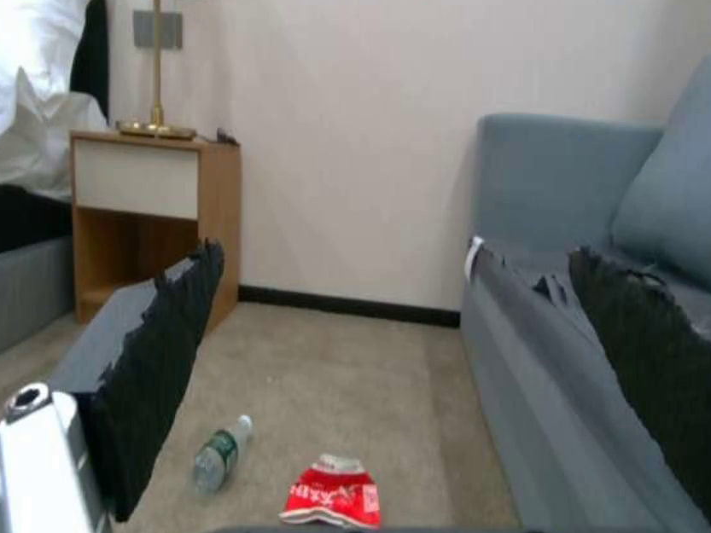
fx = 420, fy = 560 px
Is the distance from the camera to pixel (x=204, y=274) smaller than the distance from the camera to pixel (x=264, y=279)? Yes or no?
=> yes
What's the range from the camera to pixel (x=237, y=121)? Answer in a sentence.
=> The distance between the lens and pixel (x=237, y=121) is 4.9 ft.
Tell me: pixel (x=148, y=144) or pixel (x=150, y=56), which is nearer the camera? Answer in a sentence.
=> Weighing pixel (x=148, y=144) against pixel (x=150, y=56) for camera distance, the nearer is pixel (x=148, y=144).
Depth ordering question: pixel (x=615, y=82) in front of pixel (x=147, y=406) relative to the camera? Yes or no?
=> no
Based on this photo, what's the distance between pixel (x=204, y=274) and pixel (x=147, y=406)? Answer in a sentence.
=> The segment joining pixel (x=204, y=274) and pixel (x=147, y=406) has a length of 0.1 ft.
